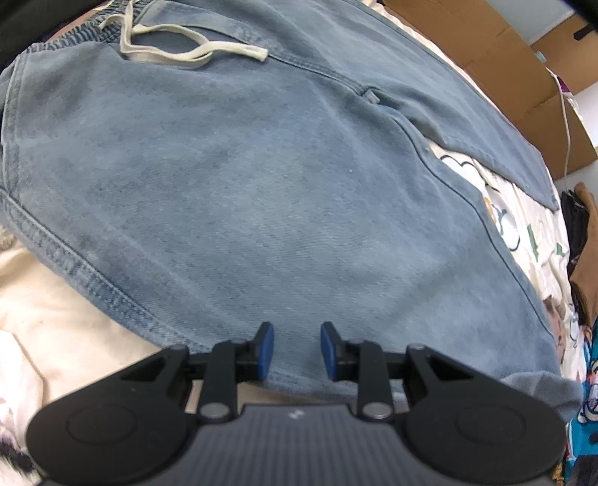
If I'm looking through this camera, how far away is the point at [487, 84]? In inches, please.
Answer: 19.6 inches.
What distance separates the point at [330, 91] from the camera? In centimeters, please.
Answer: Roughly 21.6 centimeters.
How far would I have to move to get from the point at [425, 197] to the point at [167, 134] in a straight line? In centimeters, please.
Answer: It comes to 22.0 centimeters.
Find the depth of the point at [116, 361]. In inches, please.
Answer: It's roughly 4.6 inches from the lens.
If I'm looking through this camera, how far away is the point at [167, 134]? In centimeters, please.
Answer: That's 15.8 centimeters.
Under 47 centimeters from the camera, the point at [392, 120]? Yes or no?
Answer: Yes.
